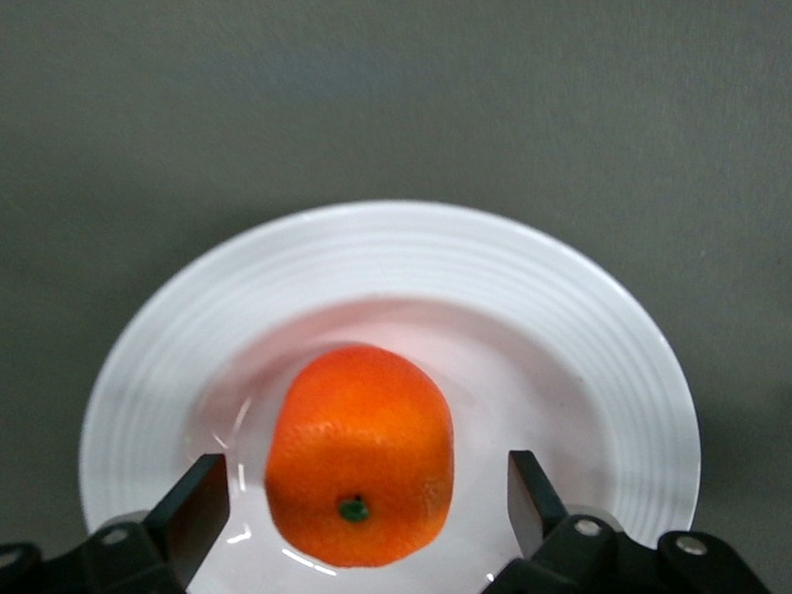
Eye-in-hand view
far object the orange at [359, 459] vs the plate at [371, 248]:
The plate.
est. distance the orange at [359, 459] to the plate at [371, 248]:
64 millimetres.
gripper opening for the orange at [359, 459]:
55 millimetres.
